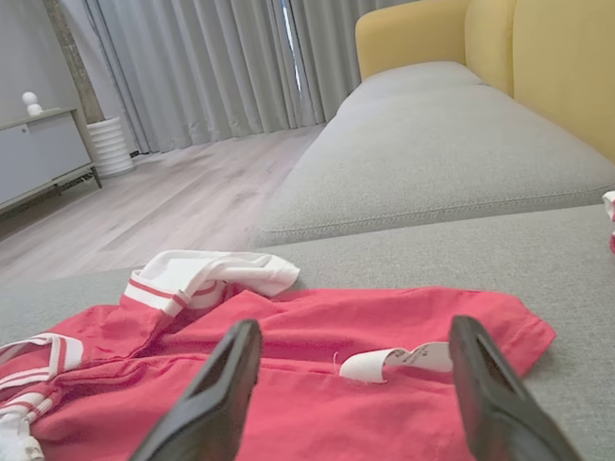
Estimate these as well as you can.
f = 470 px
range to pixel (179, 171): 310 centimeters
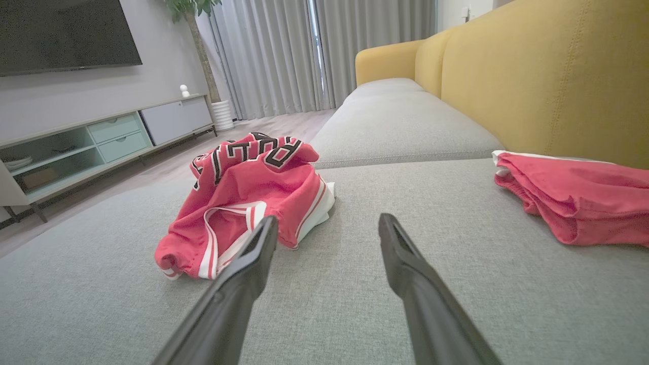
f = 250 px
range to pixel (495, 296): 19 centimeters
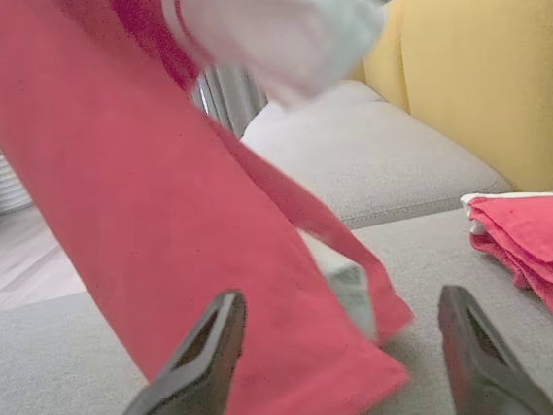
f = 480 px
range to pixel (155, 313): 19 centimeters
